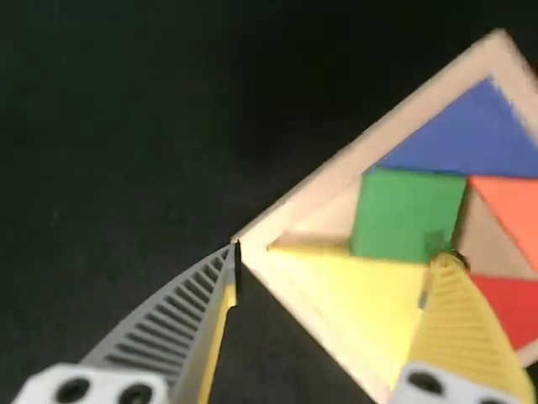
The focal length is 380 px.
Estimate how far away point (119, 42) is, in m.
0.13
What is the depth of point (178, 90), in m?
0.13
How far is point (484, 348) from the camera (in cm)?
8.2
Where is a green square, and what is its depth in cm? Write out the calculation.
Location: (408, 211)
Endpoints: (356, 210), (457, 220)
Size in the image = √((457 − 356)² + (220 − 210)²) = 101 px
True size ≈ 3.6 cm
Distance = focal length × true size ÷ size in the image = 380 × 3.6 ÷ 101 = 13.5 cm
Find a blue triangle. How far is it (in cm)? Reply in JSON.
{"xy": [471, 135], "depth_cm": 12.9}
